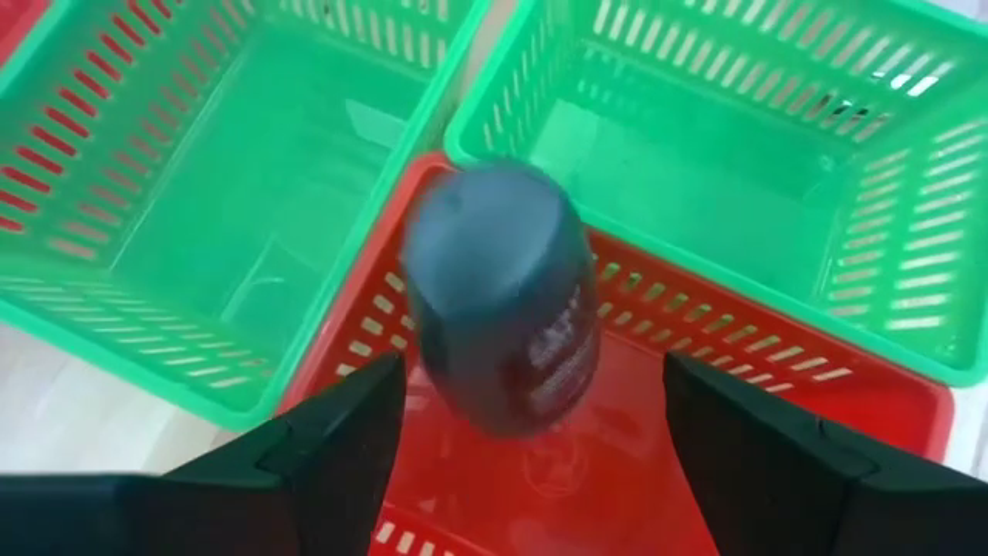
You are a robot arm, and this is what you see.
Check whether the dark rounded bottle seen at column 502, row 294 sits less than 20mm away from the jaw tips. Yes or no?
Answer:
no
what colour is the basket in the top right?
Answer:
The basket in the top right is green.
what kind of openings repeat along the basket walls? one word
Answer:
Slots
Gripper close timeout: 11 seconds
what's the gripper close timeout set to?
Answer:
The gripper close timeout is 11 seconds.
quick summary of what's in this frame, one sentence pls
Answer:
A dark, rounded object is seen above a red plastic basket, with two green baskets next to it and black gripper jaws at the bottom of the frame.
